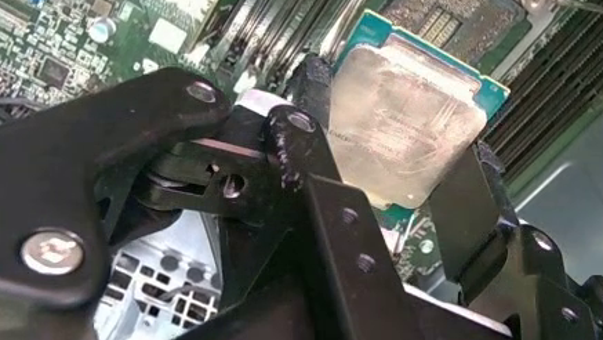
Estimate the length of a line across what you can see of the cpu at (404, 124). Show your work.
True span ≈ 4.0 cm
Endpoints: (332, 84), (458, 155)
Apparent span = √((458 - 332)² + (155 - 84)²) = 145 px
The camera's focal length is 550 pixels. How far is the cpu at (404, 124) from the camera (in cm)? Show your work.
Distance = focal length · true span / apparent span = 550 · 4.0 / 145 = 15.2 cm
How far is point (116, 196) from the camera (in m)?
0.09
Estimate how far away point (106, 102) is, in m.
0.09
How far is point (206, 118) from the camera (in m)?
0.10
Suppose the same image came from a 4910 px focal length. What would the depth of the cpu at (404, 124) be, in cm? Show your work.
Distance = focal length · true span / apparent span = 4910 · 4.0 / 145 = 135.4 cm
